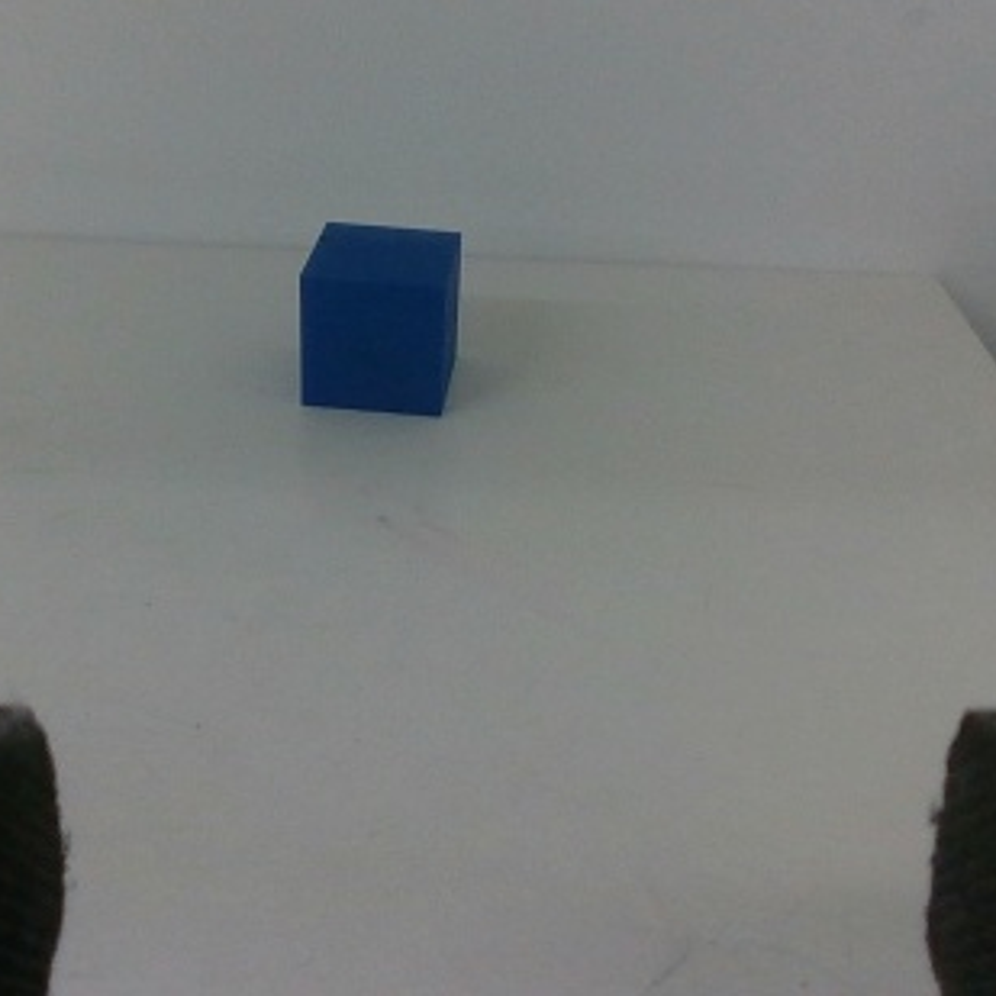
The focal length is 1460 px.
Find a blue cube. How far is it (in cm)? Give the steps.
Position in the image: (381, 317)
Opposite edges: (370, 409), (384, 226)
Span in the image = sqrt((384 - 370)^2 + (409 - 226)^2) = 184 px
True span ≈ 6.7 cm
Distance = focal length * true span / span in the image = 1460 * 6.7 / 184 = 53.2 cm
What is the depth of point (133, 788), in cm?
34.5
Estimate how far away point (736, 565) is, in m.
0.439
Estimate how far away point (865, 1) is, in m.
0.589
